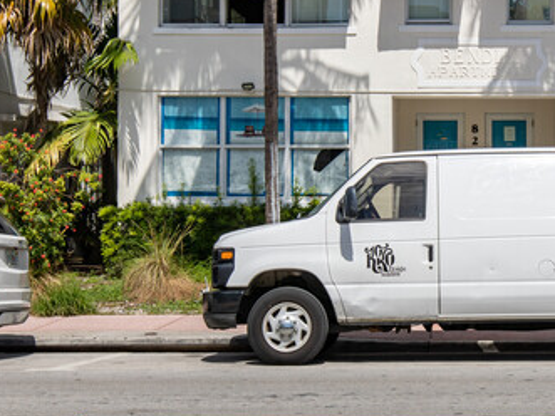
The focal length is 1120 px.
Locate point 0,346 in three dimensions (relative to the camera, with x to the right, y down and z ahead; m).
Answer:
(-3.01, 1.50, 13.09)

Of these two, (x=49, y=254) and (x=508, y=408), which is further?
(x=49, y=254)

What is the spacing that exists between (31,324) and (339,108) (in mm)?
6128

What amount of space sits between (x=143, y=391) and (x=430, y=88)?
30.0ft

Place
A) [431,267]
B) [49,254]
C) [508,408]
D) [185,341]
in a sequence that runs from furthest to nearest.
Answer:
[49,254] > [185,341] > [431,267] > [508,408]

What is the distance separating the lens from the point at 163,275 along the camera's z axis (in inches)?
628

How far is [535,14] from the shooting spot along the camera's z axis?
17.5m

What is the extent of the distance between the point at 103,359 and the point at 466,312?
3983 millimetres

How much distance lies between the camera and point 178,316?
15034 millimetres

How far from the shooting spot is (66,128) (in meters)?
18.6

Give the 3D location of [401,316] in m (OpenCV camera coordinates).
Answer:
(1.18, 1.03, 10.71)

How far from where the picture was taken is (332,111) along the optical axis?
18.1 m

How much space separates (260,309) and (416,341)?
234cm

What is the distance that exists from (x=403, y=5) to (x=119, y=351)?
7.66 m

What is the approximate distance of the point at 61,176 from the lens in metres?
18.2

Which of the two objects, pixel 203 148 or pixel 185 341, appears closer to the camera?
pixel 185 341

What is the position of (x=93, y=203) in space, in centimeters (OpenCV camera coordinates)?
(-310, -10, 1979)

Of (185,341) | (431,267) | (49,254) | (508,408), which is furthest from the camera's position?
(49,254)

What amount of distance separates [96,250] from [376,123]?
530 centimetres

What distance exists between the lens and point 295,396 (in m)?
9.29

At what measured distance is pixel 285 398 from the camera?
30.3 ft

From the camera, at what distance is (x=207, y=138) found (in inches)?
722
